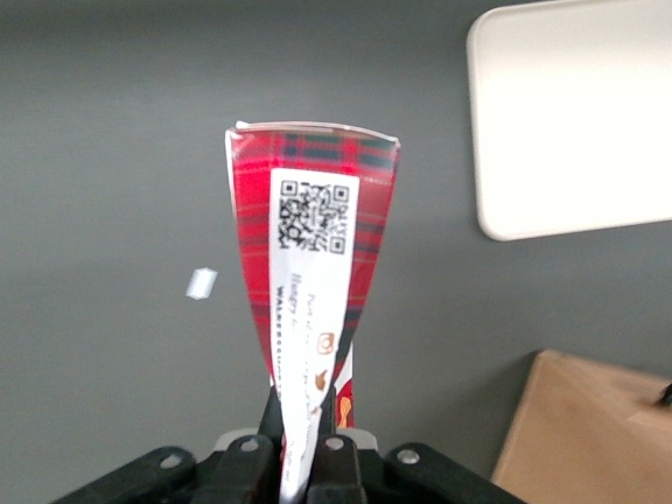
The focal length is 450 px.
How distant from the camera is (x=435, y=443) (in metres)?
0.61

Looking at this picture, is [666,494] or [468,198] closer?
[666,494]

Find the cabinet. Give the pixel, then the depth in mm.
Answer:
(592, 441), 429 mm

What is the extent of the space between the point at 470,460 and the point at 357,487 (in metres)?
0.60

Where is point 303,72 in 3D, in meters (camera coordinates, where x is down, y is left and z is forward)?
(-0.207, 0.037, 0.526)

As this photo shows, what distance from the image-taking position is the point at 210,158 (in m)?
0.54

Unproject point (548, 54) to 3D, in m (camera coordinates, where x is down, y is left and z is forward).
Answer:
(-0.230, -0.248, 0.529)

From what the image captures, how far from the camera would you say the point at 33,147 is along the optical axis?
533mm

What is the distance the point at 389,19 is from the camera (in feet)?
1.70

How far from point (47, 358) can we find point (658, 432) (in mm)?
675

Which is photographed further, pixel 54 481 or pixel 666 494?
pixel 54 481

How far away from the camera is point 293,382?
0.10m

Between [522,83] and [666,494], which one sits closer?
[666,494]

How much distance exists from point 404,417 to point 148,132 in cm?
48.3

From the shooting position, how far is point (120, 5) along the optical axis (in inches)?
20.03

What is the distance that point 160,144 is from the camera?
0.54m

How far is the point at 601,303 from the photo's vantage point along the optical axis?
1.914 ft

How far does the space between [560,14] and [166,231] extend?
0.53 meters

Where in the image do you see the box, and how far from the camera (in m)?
(312, 277), 0.103 m

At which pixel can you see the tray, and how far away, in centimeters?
(586,113), 54.1 centimeters
